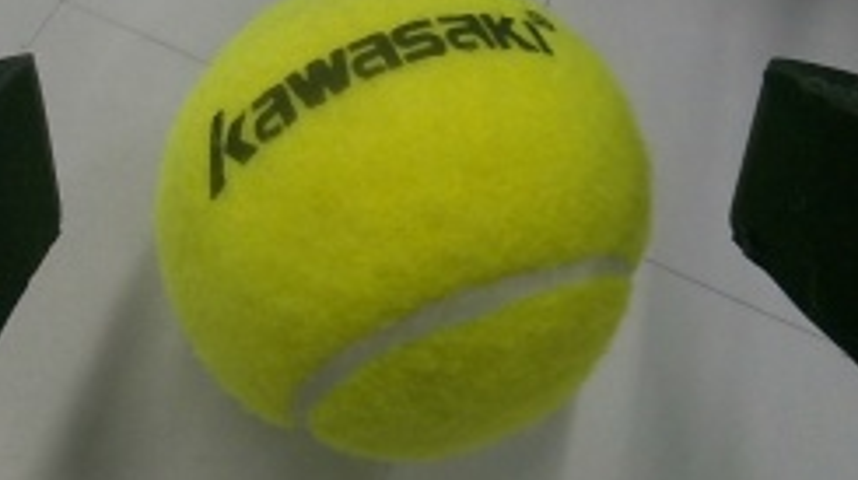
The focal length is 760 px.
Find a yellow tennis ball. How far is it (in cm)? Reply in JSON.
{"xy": [404, 194], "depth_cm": 7.8}
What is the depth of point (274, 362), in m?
0.09
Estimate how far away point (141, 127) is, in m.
0.14
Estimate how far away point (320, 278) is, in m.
0.08
